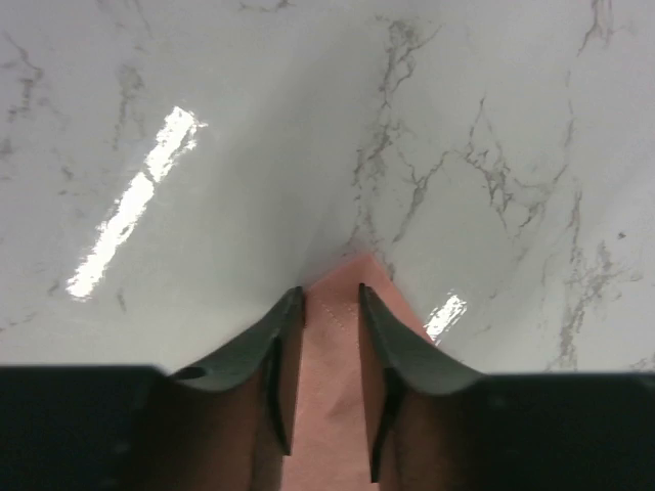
Comparing the point at x=121, y=38 and the point at x=525, y=453, the smaller distance from the camera belongs to the point at x=525, y=453.
The z-distance from the camera to the point at x=542, y=39 is 5.4 inches.
The z-distance from the camera to the pink shirt seen at x=333, y=348 is 6.3 inches.
